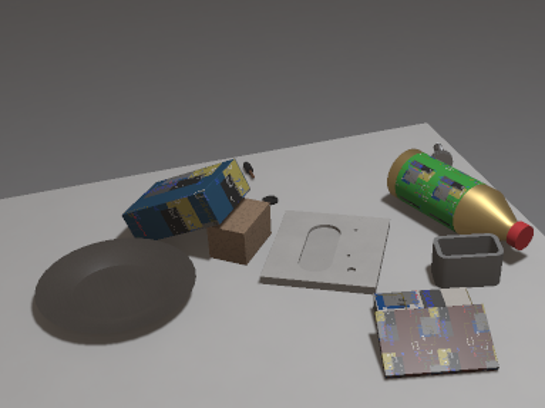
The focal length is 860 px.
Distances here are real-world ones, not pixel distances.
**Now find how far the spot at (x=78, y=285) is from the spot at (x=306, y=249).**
26.1 cm.

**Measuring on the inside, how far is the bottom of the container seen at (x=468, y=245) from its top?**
3.6 cm.

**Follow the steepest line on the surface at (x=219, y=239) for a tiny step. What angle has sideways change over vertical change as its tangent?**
0 degrees.

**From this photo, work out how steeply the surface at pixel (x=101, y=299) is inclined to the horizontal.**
0 degrees.

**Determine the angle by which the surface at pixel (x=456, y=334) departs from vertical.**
70 degrees.

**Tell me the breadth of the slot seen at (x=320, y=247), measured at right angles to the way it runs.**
3.8 cm.

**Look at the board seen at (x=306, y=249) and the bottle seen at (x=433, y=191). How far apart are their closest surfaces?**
3.4 cm.

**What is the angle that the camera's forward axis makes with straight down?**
59 degrees.

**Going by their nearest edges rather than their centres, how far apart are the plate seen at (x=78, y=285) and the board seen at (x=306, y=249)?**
7.0 cm.

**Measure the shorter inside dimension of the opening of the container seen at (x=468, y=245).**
3.3 cm.

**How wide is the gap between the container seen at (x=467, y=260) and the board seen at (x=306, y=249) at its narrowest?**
5.5 cm.

